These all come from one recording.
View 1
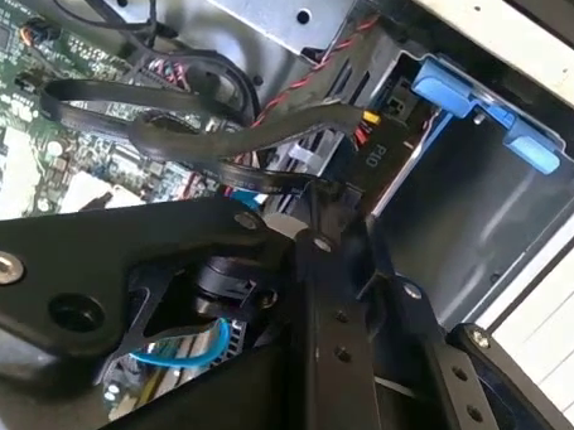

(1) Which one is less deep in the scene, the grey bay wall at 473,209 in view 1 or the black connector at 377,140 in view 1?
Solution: The black connector.
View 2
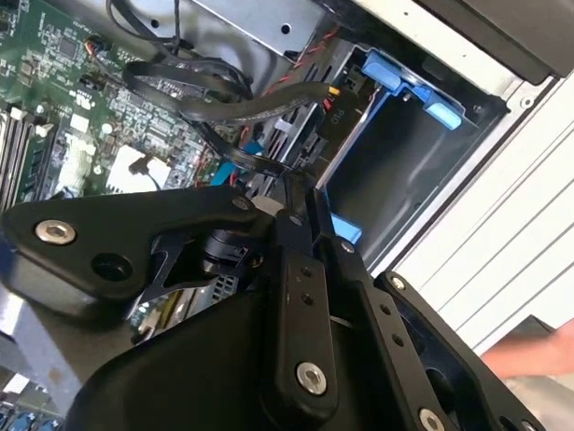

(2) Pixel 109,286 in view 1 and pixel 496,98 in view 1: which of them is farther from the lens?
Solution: Pixel 496,98 in view 1.
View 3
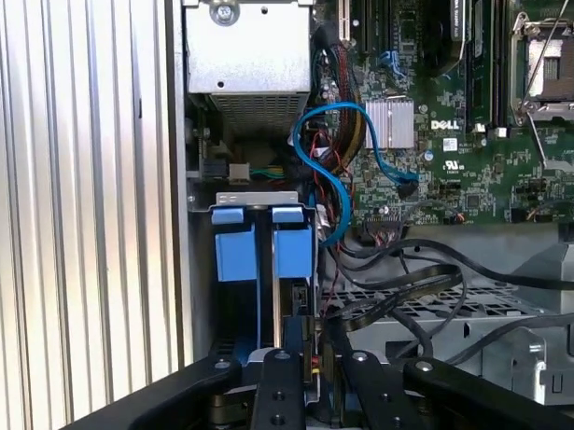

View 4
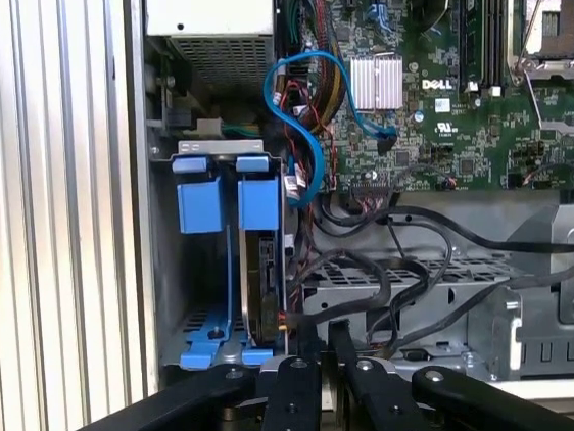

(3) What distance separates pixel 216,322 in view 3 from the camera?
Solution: Approximately 0.286 m.
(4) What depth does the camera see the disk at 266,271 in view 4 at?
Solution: Approximately 0.221 m.
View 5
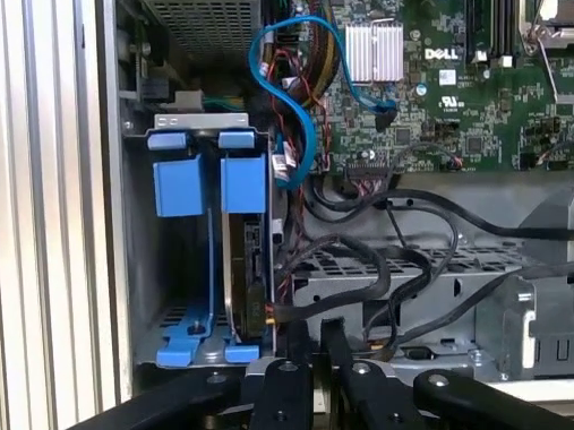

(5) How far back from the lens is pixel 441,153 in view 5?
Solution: Approximately 0.358 m.
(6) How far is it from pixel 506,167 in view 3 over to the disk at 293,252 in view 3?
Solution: Approximately 0.261 m.
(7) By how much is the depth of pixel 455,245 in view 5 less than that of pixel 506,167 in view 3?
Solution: 0.051 m.
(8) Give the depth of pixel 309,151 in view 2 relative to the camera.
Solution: Approximately 0.178 m.
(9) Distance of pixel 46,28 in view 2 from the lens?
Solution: Approximately 0.275 m.
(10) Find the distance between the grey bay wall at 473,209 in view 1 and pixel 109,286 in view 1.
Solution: Approximately 0.164 m.
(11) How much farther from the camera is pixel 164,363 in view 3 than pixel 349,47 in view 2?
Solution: 0.195 m.
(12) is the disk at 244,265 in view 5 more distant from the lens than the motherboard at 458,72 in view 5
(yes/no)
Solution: No.
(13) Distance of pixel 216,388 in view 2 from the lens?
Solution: Approximately 0.064 m.
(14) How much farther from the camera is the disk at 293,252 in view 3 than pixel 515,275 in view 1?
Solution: 0.047 m.
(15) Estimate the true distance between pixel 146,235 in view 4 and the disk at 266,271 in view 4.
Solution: Approximately 0.065 m.
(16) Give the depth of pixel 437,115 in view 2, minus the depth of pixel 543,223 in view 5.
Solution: -0.150 m.
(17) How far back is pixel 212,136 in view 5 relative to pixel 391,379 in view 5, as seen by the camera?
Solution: Approximately 0.113 m.
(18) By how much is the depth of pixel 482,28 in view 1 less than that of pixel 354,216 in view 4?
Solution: 0.227 m.
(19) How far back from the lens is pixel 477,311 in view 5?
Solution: Approximately 0.283 m.
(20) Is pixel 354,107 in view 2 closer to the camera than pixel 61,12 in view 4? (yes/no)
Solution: Yes.
